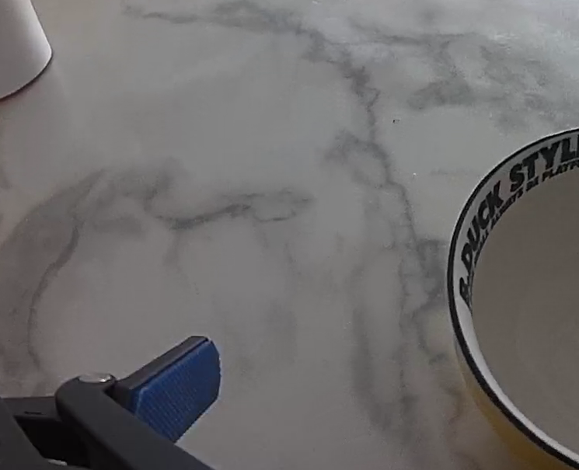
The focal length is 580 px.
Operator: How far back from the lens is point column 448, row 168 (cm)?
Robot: 25.0
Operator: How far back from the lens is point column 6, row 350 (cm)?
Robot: 23.9
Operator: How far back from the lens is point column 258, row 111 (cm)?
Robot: 29.9
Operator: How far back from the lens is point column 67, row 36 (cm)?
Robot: 40.0
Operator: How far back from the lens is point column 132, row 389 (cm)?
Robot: 11.0
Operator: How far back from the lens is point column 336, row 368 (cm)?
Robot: 20.5
